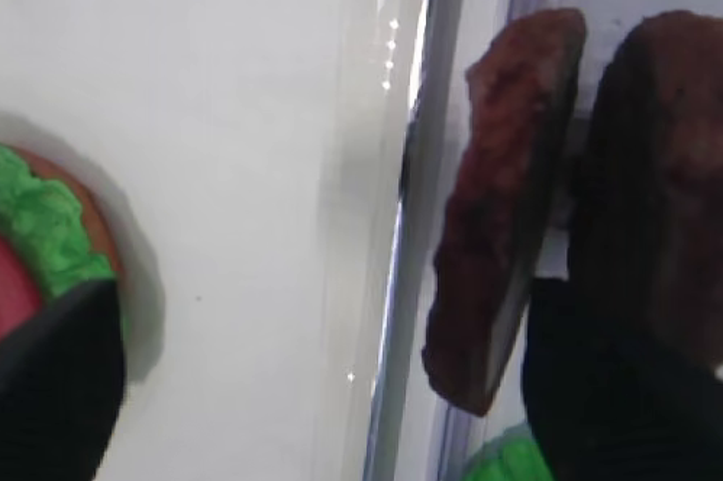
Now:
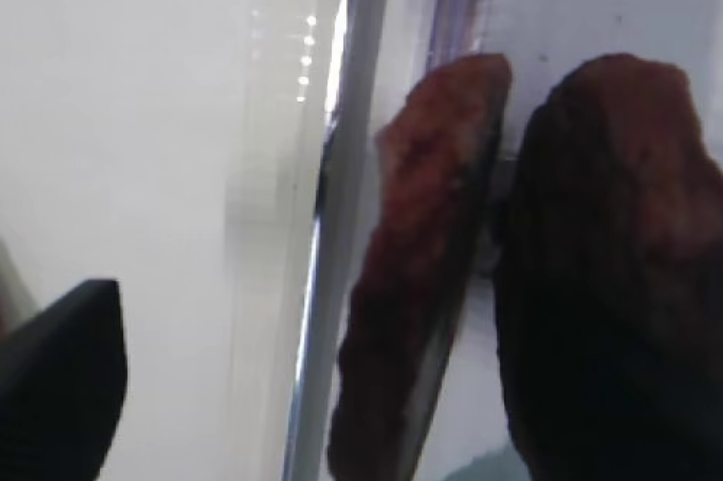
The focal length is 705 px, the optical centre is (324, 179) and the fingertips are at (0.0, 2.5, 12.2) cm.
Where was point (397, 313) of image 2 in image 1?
[487, 218]
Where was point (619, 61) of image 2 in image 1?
[675, 17]
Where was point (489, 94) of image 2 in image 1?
[566, 42]
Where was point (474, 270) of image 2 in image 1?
[551, 222]
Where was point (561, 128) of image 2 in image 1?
[624, 80]
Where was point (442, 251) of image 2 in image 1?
[527, 165]
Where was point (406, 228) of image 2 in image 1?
[494, 145]
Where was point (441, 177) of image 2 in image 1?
[525, 102]
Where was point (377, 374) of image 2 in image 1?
[470, 271]
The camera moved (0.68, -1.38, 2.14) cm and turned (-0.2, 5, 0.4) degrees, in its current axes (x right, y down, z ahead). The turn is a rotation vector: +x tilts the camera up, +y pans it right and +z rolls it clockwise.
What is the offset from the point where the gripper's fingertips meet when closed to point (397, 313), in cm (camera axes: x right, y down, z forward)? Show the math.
Same point in image 1: (487, 218)
Lens distortion: small
Without the rotation = (487, 218) rotated by (0.2, -5, -0.4) degrees = (424, 214)
Parallax in y = 214 - 313 = -99 px
Pixels from centre = 214 - 179 = 35 px
Depth = (focal length * move down - pixels from centre * move ahead) / parallax = (705 * (-1.38) - 35 * 2.14) / (-99) = (-972.9 - 74.9) / (-99) = -1047.8 / (-99) = 10.6 cm
Right of the camera = (x - centre x) * depth / focal length = (397 - 324) * 10.6 / 705 = 1.1 cm
Down from the camera = (y - centre y) * depth / focal length = (313 - 179) * 10.6 / 705 = 2.0 cm
Offset = (right, down, depth) - fingertips = (1.1, 2.0, 10.6) - (0.0, 2.5, 12.2) = (1.1, -0.5, -1.6) cm
Is that point where the fingertips would close? maybe
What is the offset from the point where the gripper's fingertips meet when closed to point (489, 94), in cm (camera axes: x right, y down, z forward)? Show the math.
Same point in image 1: (566, 42)
Lens distortion: small
Without the rotation = (566, 42) rotated by (0.2, -5, -0.4) degrees = (498, 42)
Parallax in y = 42 - 94 = -52 px
Pixels from centre = 42 - 179 = -137 px
Depth = (focal length * move down - pixels from centre * move ahead) / parallax = (705 * (-1.38) - (-137) * 2.14) / (-52) = (-972.9 - (-293.18)) / (-52) = -679.72 / (-52) = 13.1 cm
Right of the camera = (x - centre x) * depth / focal length = (489 - 324) * 13.1 / 705 = 3.1 cm
Down from the camera = (y - centre y) * depth / focal length = (94 - 179) * 13.1 / 705 = -1.6 cm
Offset = (right, down, depth) - fingertips = (3.1, -1.6, 13.1) - (0.0, 2.5, 12.2) = (3.1, -4.1, 0.9) cm
Is that point where the fingertips would close? no
